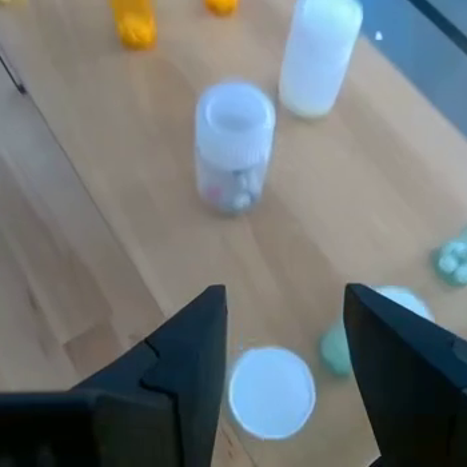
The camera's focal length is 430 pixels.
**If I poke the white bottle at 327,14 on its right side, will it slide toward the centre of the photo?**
yes

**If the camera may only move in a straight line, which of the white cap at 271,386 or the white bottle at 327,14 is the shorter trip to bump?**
the white cap

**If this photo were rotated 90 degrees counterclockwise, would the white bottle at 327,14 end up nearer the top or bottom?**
top

